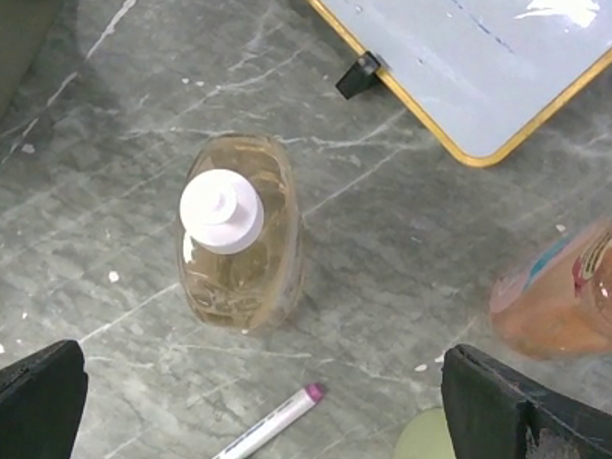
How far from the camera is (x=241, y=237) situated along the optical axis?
23.1cm

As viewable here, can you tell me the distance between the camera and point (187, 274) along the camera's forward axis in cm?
25.9

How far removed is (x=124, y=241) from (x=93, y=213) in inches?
1.18

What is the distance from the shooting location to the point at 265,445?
1.272ft

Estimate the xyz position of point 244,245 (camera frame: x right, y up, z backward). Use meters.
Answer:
(-0.025, -0.007, -0.241)

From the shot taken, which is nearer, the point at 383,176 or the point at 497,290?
the point at 497,290

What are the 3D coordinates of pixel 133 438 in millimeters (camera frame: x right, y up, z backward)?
(-116, -140, -392)

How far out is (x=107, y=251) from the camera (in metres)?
0.414

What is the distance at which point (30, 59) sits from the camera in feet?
1.413

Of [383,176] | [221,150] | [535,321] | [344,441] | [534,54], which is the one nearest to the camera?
[221,150]

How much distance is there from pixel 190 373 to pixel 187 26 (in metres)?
0.243

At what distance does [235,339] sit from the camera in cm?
40.1

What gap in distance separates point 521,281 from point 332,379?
0.454 feet

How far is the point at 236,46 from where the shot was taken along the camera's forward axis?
0.435 m

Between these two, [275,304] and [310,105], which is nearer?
[275,304]

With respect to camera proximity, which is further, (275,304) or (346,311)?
(346,311)

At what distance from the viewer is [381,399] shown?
0.390 meters

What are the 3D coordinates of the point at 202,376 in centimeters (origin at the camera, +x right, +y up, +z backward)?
(-6.9, -9.8, -39.7)

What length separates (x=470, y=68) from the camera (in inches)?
14.79

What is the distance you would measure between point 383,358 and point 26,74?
32.2cm

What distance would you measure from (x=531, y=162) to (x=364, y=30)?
0.460 ft

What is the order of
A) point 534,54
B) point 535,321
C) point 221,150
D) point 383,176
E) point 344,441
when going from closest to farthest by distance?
point 221,150, point 535,321, point 534,54, point 344,441, point 383,176

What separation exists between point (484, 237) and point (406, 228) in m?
0.052
